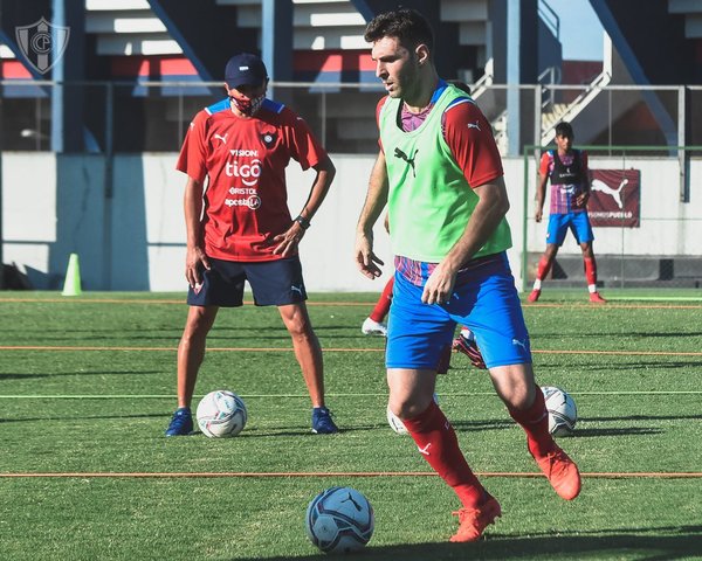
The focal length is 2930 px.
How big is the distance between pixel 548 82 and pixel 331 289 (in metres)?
24.2

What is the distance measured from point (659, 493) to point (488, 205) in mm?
2523

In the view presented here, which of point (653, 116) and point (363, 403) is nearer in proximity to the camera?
point (363, 403)

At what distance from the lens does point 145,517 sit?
1258 cm

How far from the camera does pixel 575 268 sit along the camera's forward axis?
49.7 metres

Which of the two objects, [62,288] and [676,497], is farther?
[62,288]

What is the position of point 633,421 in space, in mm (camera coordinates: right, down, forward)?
(1744, 870, 18075)

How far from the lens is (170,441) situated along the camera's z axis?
17.0 m

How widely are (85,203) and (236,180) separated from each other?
37.4m

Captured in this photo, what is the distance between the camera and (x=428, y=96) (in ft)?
37.9

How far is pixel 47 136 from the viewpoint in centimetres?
5640

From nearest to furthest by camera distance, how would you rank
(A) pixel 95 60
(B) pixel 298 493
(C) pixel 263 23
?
(B) pixel 298 493
(C) pixel 263 23
(A) pixel 95 60

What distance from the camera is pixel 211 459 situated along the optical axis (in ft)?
51.1

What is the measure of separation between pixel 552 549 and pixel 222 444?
5897 millimetres

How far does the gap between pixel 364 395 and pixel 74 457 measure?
563 cm

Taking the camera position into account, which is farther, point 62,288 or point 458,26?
point 458,26

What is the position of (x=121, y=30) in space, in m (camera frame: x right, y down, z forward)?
(-5.54, -6.02, 70.56)

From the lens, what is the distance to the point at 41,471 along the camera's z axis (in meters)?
15.1

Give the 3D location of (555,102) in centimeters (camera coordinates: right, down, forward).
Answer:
(371, -324, 5323)

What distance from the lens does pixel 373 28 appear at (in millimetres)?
11429

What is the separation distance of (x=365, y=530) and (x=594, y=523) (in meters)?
1.26

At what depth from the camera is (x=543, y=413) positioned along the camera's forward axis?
11.8 meters

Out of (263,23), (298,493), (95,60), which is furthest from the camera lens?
(95,60)
